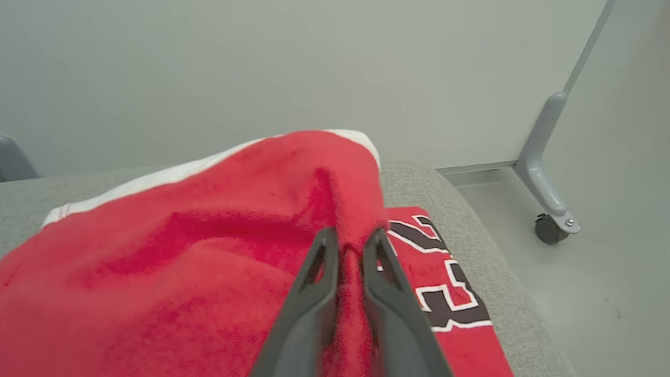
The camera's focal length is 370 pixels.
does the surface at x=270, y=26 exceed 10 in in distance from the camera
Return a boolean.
True
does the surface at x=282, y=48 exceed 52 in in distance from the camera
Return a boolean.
False
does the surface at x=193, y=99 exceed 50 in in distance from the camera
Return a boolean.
False
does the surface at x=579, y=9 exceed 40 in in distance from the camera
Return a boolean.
False
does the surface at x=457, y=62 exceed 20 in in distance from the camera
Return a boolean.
True
